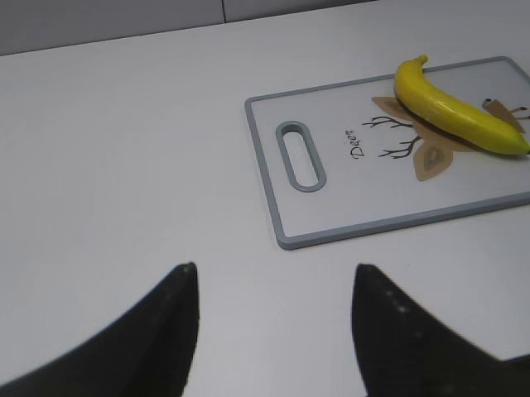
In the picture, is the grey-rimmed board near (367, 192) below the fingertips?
no
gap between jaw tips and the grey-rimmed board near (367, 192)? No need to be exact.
31 cm
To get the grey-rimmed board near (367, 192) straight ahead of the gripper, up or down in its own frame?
down
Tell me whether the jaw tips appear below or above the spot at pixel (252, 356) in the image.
above
